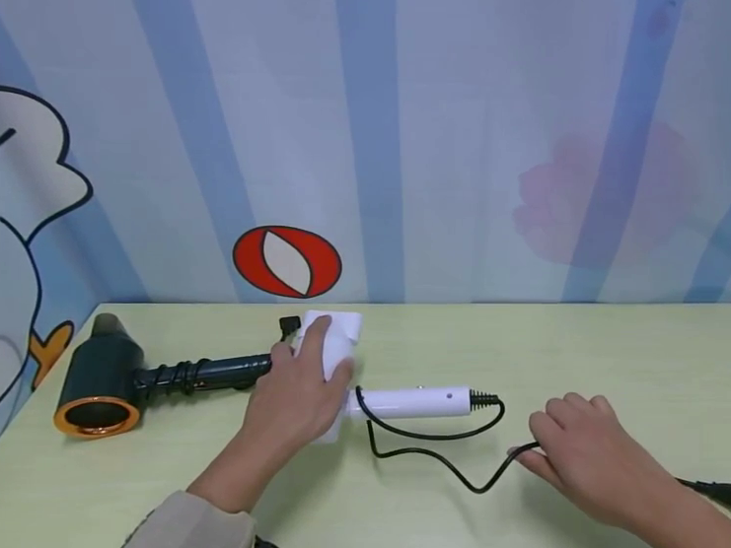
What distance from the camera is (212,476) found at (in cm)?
43.0

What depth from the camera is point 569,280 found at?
701 mm

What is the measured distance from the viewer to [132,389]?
2.034ft

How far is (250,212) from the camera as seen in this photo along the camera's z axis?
65.6cm

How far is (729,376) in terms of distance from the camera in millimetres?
591

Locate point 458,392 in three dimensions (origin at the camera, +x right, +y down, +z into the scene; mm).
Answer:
(94, 132, 506)

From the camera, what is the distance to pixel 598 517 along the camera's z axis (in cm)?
38.6

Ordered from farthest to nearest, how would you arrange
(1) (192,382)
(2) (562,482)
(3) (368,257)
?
(3) (368,257), (1) (192,382), (2) (562,482)

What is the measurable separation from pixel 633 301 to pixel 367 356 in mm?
411

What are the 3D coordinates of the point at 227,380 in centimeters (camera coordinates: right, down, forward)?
(-15.7, 13.7, 62.7)

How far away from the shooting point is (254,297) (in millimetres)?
764

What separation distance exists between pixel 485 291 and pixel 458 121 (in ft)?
0.967

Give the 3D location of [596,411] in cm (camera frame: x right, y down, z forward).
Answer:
(21.0, 14.0, 43.9)

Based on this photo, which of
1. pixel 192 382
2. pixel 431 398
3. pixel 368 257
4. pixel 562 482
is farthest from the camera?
pixel 368 257

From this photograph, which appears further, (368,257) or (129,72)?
(368,257)

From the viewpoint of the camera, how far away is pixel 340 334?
1.867ft

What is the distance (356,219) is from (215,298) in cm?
25.8

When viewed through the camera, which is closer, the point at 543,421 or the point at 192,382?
the point at 543,421

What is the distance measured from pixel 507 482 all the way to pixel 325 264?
37.8cm

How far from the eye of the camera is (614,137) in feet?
1.749

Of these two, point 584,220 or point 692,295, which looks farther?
point 692,295

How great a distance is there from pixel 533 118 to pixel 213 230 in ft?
1.377

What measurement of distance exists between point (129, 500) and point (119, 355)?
183 millimetres
